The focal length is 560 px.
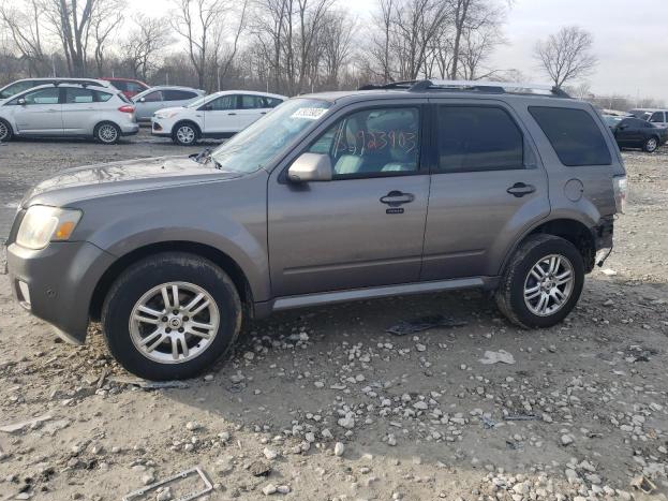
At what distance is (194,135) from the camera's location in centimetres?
1656

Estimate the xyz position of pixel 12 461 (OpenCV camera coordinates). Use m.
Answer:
(-1.58, 1.04, 2.76)

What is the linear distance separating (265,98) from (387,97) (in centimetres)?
1364

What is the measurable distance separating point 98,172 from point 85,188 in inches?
22.3

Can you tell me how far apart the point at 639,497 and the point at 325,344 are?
215 centimetres

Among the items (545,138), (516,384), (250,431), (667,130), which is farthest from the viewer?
(667,130)

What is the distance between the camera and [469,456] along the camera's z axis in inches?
115

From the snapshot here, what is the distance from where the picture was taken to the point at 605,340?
439cm

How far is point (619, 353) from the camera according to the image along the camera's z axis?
13.7 feet

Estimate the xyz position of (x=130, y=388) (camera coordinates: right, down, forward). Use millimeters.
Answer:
(-1246, 846, 3437)

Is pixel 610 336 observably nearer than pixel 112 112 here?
Yes

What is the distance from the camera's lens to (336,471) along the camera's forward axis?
109 inches

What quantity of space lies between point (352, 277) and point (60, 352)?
205 cm

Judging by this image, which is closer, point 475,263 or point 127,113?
point 475,263

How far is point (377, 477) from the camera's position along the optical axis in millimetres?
2739

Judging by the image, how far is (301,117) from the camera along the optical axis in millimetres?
4001

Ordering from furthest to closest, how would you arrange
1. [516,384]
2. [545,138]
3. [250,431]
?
[545,138]
[516,384]
[250,431]

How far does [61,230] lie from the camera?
316 cm

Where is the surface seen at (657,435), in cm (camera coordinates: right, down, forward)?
(183, 104, 317)

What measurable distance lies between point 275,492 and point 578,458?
1.58m

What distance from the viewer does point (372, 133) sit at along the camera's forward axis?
390cm

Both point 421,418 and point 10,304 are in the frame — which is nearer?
point 421,418

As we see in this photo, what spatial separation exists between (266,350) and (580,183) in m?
2.77
